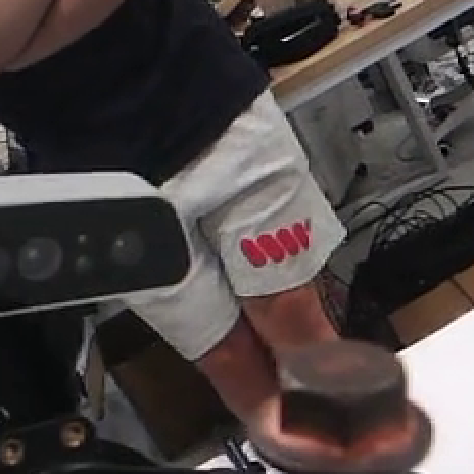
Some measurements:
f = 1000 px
Input: If the camera rolled a full turn around its lens axis, which side of the image would the bolt located at x=344, y=389 be on, left or right?
Output: right
Input: Should the operator aim the camera further left or right to push the bolt located at x=344, y=389 out of the frame sooner?
Output: left
